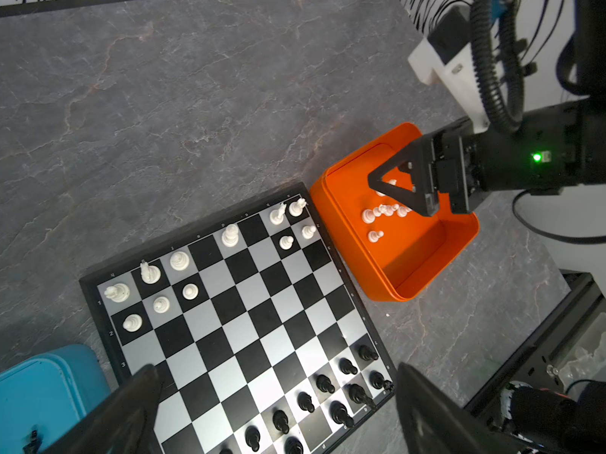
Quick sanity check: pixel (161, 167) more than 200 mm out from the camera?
Yes.
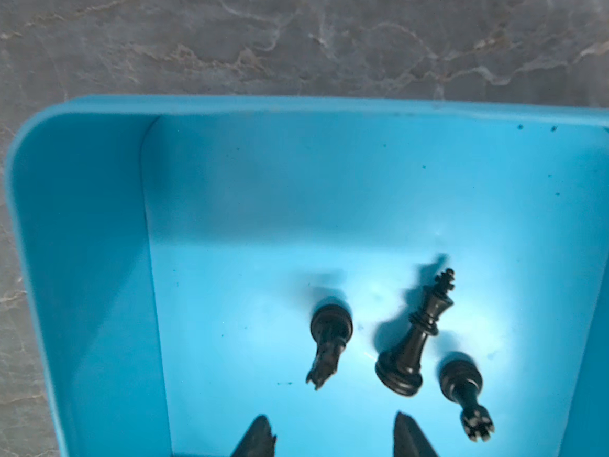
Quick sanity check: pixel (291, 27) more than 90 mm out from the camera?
Yes.
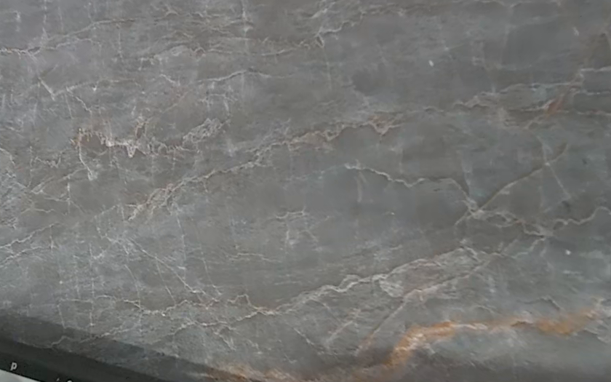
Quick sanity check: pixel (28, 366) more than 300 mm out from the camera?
No.
